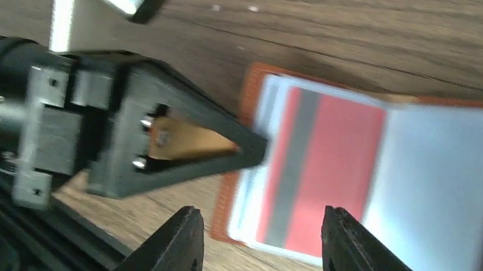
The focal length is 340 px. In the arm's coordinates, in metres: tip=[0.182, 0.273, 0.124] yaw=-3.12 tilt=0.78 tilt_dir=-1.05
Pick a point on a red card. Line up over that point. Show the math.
Red card: at (323, 180)
Spot straight below the gripper: (345, 206)
Offset right in the picture: about -0.007 m
Offset up in the picture: about 0.014 m
Picture right, in the arm's axes = (cos(yaw), sin(yaw)) = (cos(-3.12), sin(-3.12)) = (-1.000, -0.022)
Picture up, in the arm's axes = (-sin(yaw), cos(yaw)) = (0.022, -1.000)
Move = offset right * picture right + offset up * picture up = -0.007 * (-1.000, -0.022) + 0.014 * (0.022, -1.000) = (0.007, -0.014) m
New position = tip + move = (0.182, 0.273) + (0.007, -0.014) = (0.189, 0.259) m
Distance to move = sqrt(0.007^2 + (-0.014)^2) = 0.016 m
Lined up to begin with (within 0.02 m)? 0.016 < 0.02, so yes
